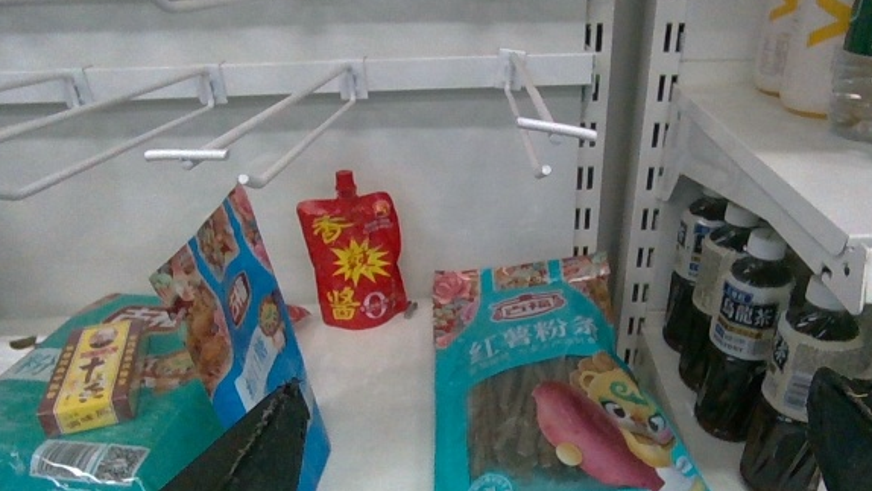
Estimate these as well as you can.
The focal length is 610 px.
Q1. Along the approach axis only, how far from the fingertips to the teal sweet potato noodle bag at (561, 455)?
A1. Estimated 0.241 m.

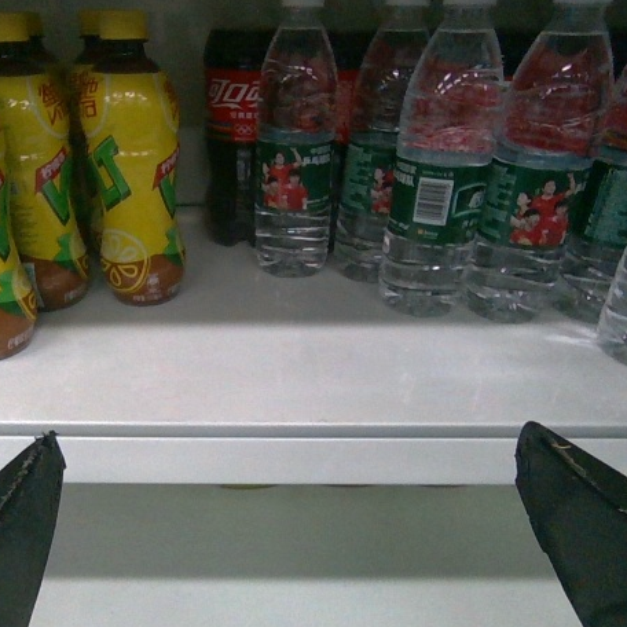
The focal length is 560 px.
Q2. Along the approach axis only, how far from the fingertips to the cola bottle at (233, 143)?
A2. Estimated 0.424 m.

